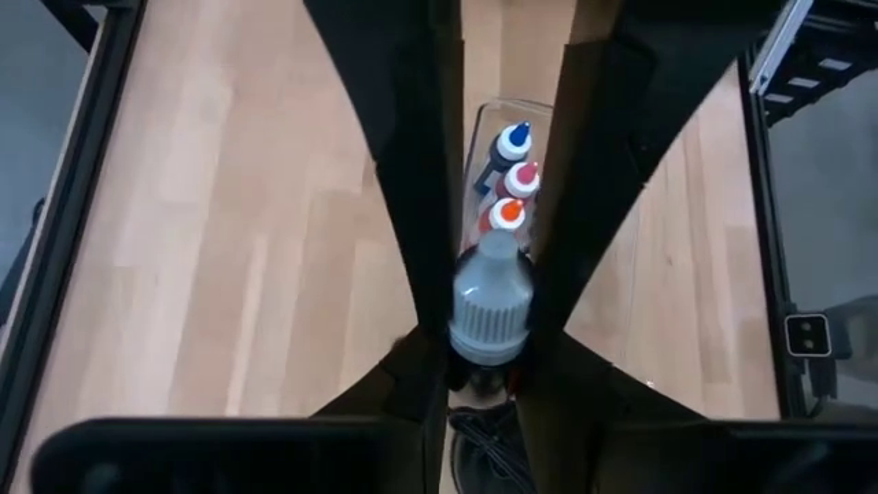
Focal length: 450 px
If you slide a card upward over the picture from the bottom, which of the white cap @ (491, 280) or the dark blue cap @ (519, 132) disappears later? the dark blue cap
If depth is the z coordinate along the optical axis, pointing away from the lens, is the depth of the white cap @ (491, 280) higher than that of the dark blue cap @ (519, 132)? no
